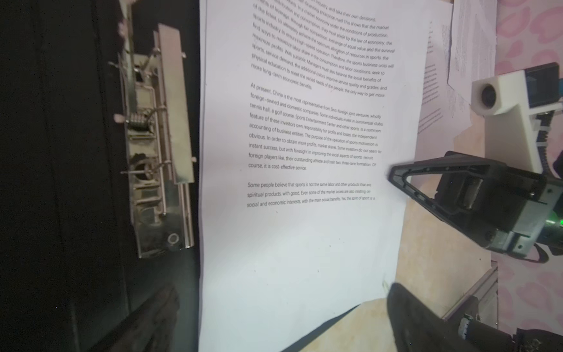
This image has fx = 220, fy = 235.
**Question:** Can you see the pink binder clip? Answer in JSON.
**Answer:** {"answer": false}

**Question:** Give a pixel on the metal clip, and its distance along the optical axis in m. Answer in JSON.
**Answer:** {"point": [156, 138], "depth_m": 0.11}

